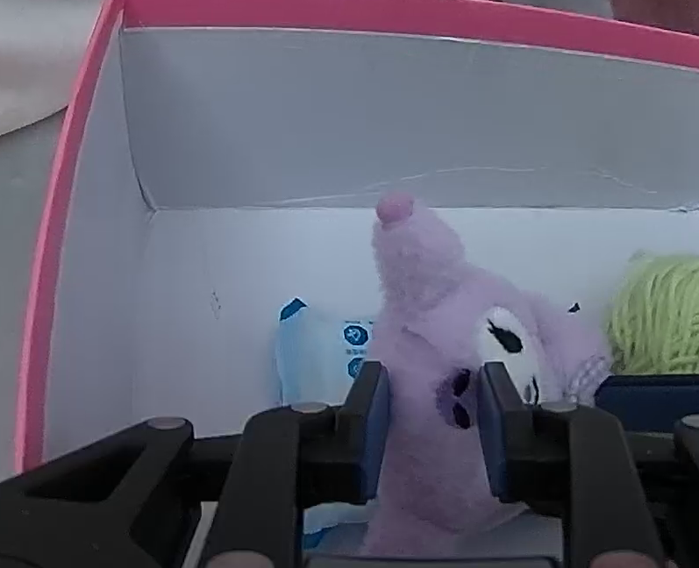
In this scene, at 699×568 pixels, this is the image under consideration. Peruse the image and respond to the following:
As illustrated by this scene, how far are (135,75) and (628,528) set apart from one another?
19.2 centimetres

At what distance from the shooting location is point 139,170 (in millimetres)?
238

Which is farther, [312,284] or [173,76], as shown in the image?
[312,284]

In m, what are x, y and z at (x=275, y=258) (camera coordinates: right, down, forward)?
(-0.029, -0.010, 0.260)

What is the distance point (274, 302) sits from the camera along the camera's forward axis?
0.250 meters

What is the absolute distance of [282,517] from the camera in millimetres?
73

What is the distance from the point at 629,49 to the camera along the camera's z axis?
0.210 meters

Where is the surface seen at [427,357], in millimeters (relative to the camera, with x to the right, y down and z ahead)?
(18, 17, 148)

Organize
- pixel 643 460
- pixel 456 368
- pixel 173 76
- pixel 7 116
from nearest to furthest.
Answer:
pixel 643 460 < pixel 456 368 < pixel 173 76 < pixel 7 116

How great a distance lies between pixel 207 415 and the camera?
222 mm

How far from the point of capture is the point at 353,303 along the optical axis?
0.838ft

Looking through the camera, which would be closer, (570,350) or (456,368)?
(456,368)

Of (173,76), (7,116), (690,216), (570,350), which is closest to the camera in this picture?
(570,350)

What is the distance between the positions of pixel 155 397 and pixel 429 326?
0.117 m

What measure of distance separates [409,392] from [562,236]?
6.72 inches

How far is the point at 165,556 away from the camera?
7.8cm

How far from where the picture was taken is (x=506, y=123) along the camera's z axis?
23.9 centimetres

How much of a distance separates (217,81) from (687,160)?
0.210m

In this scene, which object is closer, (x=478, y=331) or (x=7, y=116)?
(x=478, y=331)

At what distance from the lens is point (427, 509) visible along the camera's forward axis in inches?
5.99

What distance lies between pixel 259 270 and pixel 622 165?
16.4 centimetres

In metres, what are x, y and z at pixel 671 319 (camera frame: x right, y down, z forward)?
(0.104, 0.013, 0.195)

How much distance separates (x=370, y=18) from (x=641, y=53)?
0.103m
